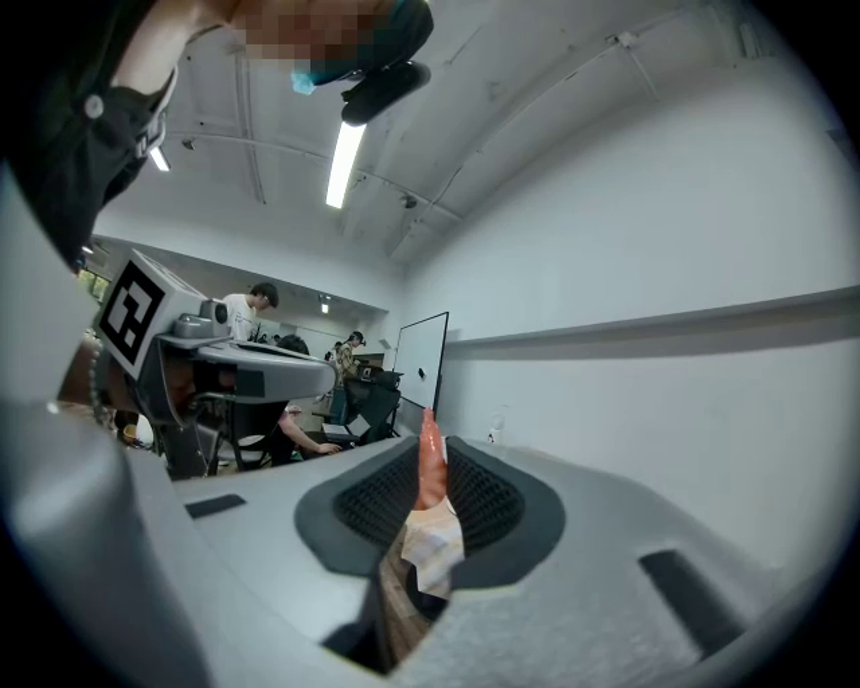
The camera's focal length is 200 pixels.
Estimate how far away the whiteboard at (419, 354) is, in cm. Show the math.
Actual size ≈ 85.8 cm
Edges: (413, 402), (424, 321)
Size in pixels = √((424 - 413)² + (402 - 321)²) = 82 px
Distance = focal length × actual size / size in pixels = 200 × 85.8 / 82 = 209.3 cm
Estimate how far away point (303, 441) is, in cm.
105.6
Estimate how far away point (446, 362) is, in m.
2.20
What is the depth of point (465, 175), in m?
1.64
